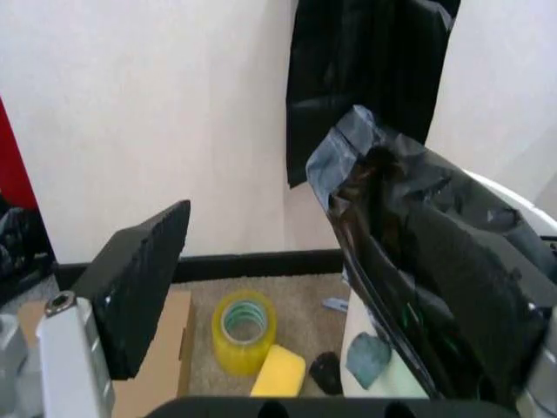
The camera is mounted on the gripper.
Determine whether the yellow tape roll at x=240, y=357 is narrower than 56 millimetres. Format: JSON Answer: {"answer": false}
